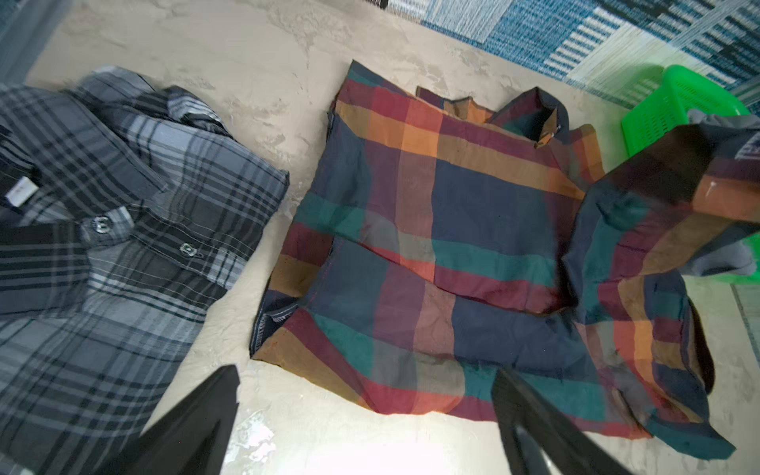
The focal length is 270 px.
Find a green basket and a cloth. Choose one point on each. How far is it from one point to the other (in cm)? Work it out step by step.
Green basket: pixel (666, 113), depth ≈ 46.6 cm
Cloth: pixel (447, 272), depth ≈ 32.0 cm
Offset across the image ≈ 49.3 cm
Depth offset = 46.6 - 32.0 = 14.6 cm
Straight-line distance = √(offset across the image² + depth offset²) = √(49.3² + 14.6²) = 51.4 cm
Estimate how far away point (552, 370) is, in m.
0.309
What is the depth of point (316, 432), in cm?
24.6
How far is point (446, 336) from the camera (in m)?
0.290
